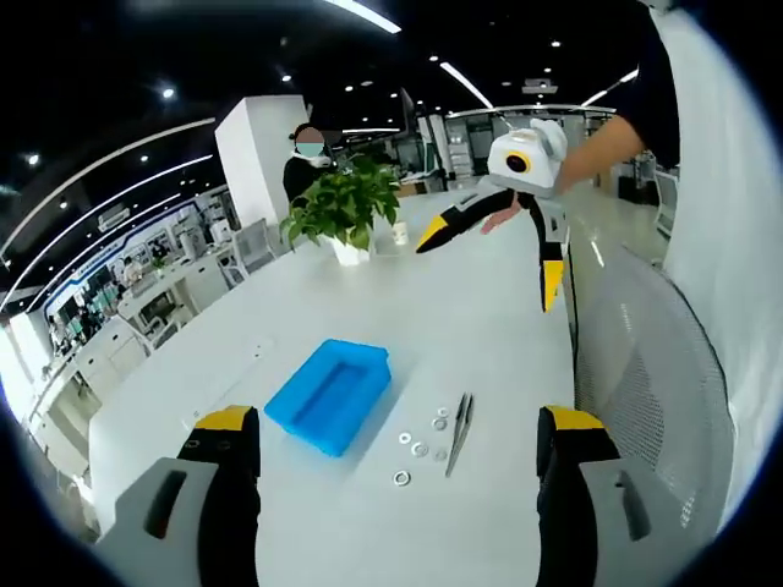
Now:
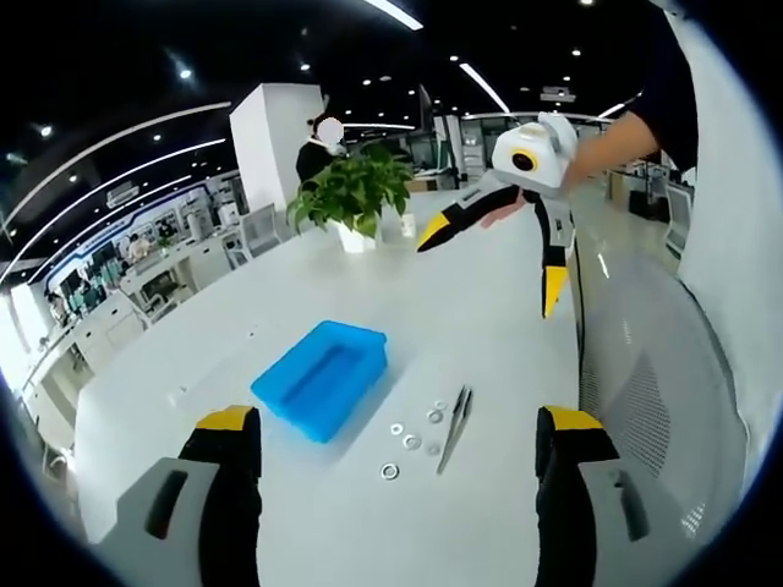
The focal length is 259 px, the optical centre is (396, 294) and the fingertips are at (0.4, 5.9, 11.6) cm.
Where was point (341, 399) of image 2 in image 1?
[351, 414]
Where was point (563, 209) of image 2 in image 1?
[557, 209]
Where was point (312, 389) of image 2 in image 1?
[322, 406]
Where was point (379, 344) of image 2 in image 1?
[382, 359]
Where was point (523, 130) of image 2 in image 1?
[514, 134]
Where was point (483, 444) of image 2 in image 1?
[487, 447]
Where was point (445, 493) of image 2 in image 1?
[453, 497]
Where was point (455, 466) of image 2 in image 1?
[461, 470]
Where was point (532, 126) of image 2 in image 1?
[524, 131]
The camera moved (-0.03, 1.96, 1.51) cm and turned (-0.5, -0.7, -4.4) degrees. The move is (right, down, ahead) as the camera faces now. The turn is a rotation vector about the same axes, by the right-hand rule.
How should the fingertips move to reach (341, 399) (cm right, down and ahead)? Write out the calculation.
Same point in image 1: (351, 414)
Lens distortion: small
With the camera's turn undone = (351, 414) rotated by (0.5, 0.7, 4.4) degrees = (345, 407)
Shift in y = 407 - 399 = 8 px, too small to triangulate
Depth by eye ≈ 27.8 cm
Right of the camera ≈ -6.4 cm
Down from the camera ≈ 12.1 cm
From the fingertips = (right, down, depth) - fingertips = (-6.4, 12.1, 27.8) - (0.4, 5.9, 11.6) = (-6.8, 6.2, 16.2) cm
Would closing now pinch that exact spot? no
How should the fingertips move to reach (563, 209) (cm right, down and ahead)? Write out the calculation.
Same point in image 1: (557, 209)
Lens distortion: too large to triangulate
Depth by eye ≈ 21.6 cm
Right of the camera ≈ 17.1 cm
Down from the camera ≈ -8.7 cm
From the fingertips = (right, down, depth) - fingertips = (17.1, -8.7, 21.6) - (0.4, 5.9, 11.6) = (16.7, -14.6, 10.0) cm
Would closing now pinch that exact spot? no
